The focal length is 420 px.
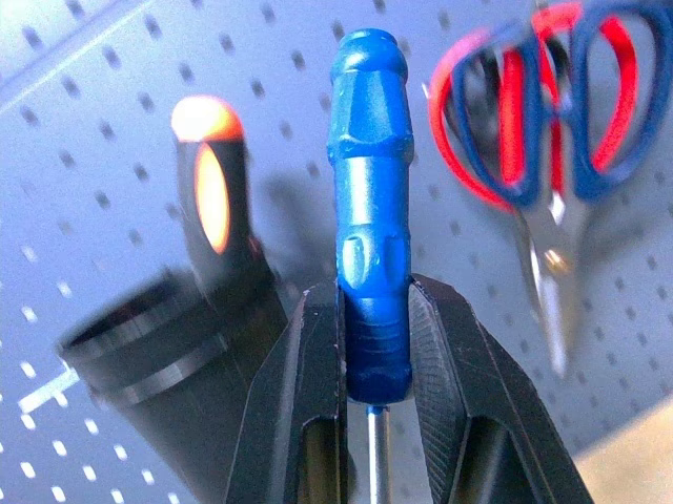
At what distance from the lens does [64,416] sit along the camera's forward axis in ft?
0.73

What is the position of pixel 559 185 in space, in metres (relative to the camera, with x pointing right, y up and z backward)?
(0.103, 0.032, -0.189)

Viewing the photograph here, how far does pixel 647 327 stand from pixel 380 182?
0.27 metres

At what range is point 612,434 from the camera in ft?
0.94

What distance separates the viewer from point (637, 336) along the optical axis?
270mm

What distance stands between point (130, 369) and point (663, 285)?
0.30 metres

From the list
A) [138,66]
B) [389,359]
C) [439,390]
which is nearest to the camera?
[439,390]

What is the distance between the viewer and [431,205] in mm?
216

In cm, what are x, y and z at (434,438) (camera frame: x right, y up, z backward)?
(1.8, -3.3, -7.4)

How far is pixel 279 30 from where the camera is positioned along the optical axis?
19.3cm

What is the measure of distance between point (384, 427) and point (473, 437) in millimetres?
40

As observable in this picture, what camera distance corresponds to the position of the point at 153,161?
0.20 m

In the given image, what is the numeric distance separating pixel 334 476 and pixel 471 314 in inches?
1.48

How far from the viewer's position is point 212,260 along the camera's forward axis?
0.14m

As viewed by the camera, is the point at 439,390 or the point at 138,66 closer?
the point at 439,390

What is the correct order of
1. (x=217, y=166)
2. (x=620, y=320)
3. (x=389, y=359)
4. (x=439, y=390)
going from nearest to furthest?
(x=439, y=390), (x=389, y=359), (x=217, y=166), (x=620, y=320)

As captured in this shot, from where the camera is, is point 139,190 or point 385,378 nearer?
point 385,378

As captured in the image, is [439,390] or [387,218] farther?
[387,218]

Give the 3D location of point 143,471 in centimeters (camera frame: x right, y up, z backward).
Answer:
(-10.9, -12.5, -23.6)

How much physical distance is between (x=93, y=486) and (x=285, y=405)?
0.791ft

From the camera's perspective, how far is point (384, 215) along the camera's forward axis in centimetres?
9.3

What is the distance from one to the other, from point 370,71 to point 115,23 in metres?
0.15

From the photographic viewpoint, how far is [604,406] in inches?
11.20
